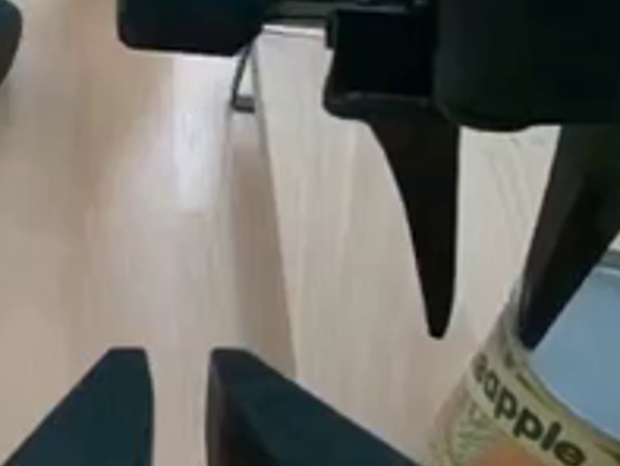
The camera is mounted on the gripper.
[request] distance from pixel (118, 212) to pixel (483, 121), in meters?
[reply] That's roughly 0.302 meters.
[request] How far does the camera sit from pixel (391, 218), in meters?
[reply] I'd say 0.445 meters.
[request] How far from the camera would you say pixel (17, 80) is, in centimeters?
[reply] Its depth is about 51.9 centimeters.
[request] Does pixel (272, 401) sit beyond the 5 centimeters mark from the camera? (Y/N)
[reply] Y
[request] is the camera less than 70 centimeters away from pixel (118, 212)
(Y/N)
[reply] Y
